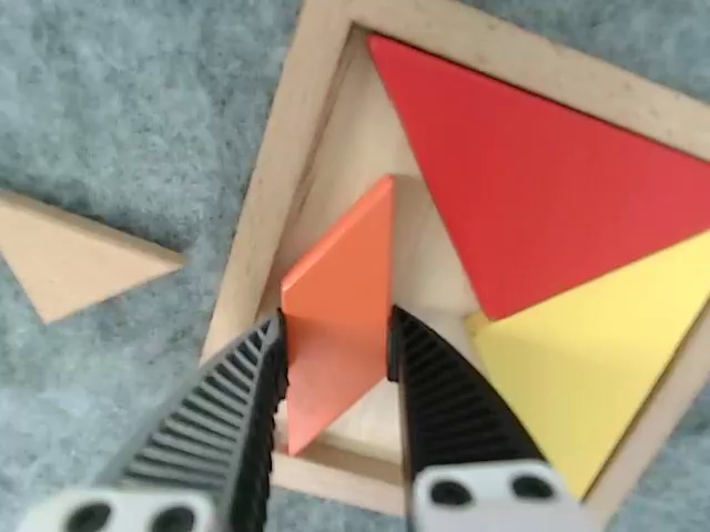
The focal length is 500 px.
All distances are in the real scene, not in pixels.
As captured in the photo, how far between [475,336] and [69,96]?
10.9 centimetres

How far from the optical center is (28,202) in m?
0.114

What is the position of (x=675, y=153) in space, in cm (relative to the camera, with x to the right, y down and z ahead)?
(7.0, -2.5, 10.9)

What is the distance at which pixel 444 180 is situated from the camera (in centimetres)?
11.1

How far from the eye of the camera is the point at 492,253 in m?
0.117

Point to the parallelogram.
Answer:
(338, 331)

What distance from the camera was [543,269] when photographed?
11.9cm

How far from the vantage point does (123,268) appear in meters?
0.115

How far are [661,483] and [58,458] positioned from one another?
0.179m

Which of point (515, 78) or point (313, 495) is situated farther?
point (313, 495)

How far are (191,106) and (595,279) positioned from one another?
0.102 meters

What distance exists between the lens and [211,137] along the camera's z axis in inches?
4.48

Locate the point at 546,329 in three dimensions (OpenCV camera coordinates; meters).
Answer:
(0.048, 0.016, 0.126)

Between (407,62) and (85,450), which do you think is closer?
(407,62)

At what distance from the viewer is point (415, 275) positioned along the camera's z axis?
0.417 feet

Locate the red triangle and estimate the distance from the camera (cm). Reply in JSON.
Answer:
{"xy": [531, 188], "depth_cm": 11.2}

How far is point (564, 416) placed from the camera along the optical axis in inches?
5.33

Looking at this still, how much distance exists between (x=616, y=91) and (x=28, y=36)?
124 mm

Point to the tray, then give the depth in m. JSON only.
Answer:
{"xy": [279, 144], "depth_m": 0.109}
